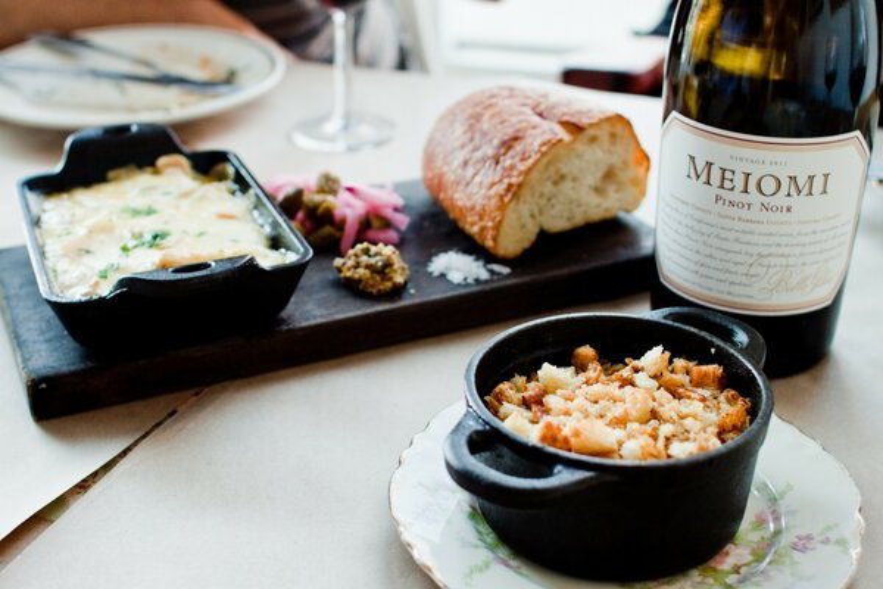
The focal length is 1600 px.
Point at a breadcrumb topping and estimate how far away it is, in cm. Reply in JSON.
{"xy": [623, 405], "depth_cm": 61.8}
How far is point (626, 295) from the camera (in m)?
0.839
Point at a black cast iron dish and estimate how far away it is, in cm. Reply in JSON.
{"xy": [601, 488], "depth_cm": 57.3}
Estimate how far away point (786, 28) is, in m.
0.712
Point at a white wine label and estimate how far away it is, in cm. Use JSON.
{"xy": [757, 217], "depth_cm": 70.6}
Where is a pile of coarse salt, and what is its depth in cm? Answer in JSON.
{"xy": [464, 268], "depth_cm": 82.4}
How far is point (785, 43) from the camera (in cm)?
71.2
